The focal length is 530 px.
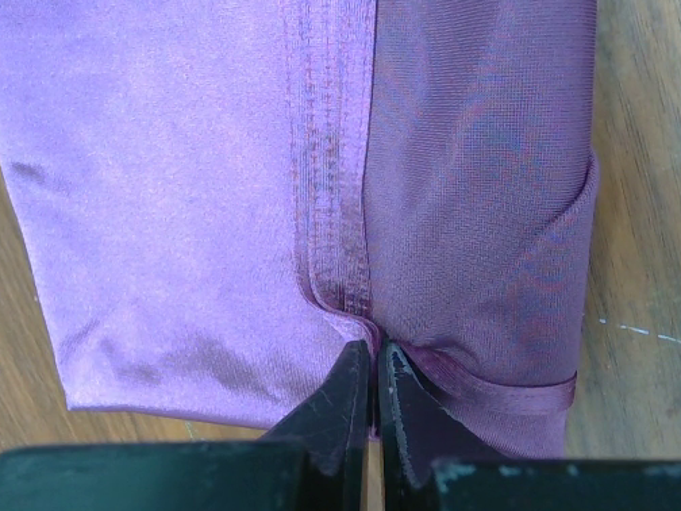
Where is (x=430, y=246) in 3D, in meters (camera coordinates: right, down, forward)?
(0.022, -0.002, 0.127)

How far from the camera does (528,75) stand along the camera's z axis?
0.110 m

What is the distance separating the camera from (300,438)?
79mm

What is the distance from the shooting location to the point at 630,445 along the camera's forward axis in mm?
134

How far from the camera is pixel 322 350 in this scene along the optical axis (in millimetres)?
151

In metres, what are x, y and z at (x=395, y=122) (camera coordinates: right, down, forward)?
(0.013, -0.031, 0.127)

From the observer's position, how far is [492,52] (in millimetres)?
112

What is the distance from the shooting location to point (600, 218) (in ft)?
0.405

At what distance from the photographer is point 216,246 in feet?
0.521

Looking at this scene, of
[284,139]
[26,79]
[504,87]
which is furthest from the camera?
[26,79]

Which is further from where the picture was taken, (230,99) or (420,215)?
(230,99)

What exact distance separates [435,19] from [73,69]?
10.7cm

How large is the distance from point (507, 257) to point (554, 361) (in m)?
0.027

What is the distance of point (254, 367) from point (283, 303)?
2.3 centimetres

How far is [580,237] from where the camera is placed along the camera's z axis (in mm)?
113

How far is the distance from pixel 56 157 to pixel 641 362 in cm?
17.9

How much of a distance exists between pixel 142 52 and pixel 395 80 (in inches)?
2.91

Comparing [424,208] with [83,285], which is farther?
[83,285]

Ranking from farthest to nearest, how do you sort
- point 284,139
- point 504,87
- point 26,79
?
point 26,79, point 284,139, point 504,87

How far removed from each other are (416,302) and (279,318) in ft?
0.145

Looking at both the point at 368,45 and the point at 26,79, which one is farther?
the point at 26,79

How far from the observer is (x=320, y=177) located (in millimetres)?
139

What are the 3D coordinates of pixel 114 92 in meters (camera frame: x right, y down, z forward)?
(-0.065, -0.046, 0.159)
